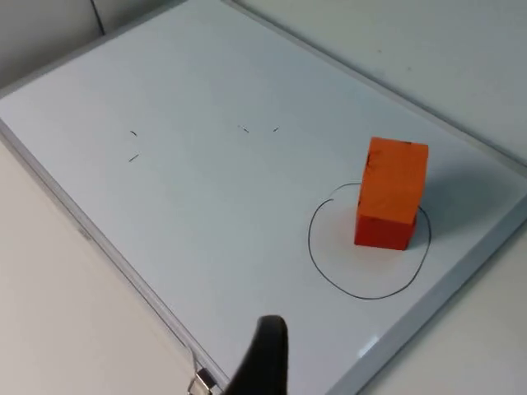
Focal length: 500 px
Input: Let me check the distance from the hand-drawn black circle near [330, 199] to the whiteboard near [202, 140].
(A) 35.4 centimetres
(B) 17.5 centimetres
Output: B
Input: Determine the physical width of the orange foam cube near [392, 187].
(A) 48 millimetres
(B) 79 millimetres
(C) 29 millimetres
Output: A
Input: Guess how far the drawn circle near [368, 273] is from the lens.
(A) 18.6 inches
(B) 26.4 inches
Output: A
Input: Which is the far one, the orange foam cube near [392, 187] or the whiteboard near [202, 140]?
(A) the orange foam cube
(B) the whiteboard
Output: B
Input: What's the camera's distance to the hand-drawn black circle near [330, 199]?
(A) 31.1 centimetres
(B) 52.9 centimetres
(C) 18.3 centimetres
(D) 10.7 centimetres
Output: B
